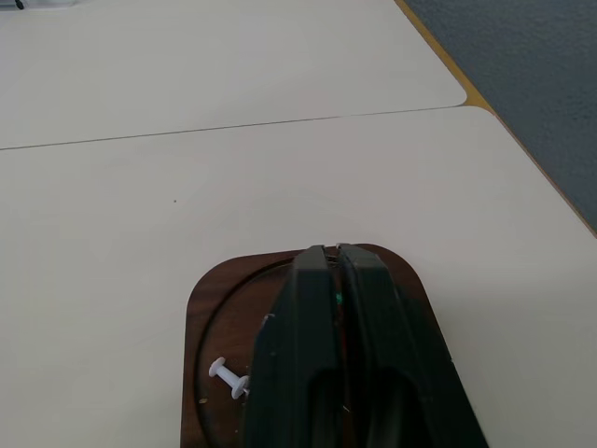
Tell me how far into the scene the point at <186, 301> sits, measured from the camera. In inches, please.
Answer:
6.1 in
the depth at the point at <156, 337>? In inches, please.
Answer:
5.7 in
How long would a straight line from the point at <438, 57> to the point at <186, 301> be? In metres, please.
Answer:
0.284 m
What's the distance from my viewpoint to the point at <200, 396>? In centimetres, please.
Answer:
12.8 cm
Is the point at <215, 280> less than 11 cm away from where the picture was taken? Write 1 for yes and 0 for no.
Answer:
0
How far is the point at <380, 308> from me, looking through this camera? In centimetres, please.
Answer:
6.5 cm
